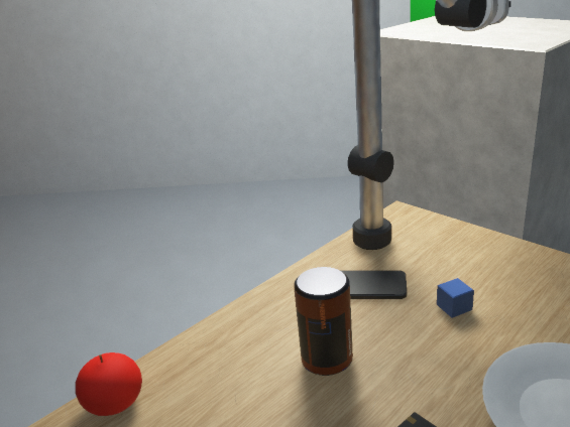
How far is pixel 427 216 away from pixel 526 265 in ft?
0.74

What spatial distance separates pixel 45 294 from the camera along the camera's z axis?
8.583ft

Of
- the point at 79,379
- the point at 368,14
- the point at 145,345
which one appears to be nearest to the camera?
the point at 79,379

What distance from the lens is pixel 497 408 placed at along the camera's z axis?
578mm

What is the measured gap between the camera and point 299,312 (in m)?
0.65

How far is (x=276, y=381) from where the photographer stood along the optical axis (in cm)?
67.8

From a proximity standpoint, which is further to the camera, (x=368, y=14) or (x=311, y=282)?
(x=368, y=14)

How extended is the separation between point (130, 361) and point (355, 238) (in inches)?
16.87

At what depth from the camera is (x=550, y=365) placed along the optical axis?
2.078 ft

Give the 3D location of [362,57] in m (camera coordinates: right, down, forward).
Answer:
(0.113, -0.226, 0.798)

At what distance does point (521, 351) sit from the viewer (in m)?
0.64

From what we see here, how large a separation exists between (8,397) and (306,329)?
1781 millimetres

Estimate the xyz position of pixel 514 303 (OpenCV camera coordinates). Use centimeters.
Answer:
(32.8, 13.0, 76.2)

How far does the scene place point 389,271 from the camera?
0.85 metres

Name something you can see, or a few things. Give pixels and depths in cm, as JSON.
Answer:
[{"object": "can", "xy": [324, 320], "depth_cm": 63.3}, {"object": "block", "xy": [455, 297], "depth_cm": 73.2}]

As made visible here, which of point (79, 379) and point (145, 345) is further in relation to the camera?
point (145, 345)

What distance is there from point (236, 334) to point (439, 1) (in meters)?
0.55

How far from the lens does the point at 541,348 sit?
645 mm
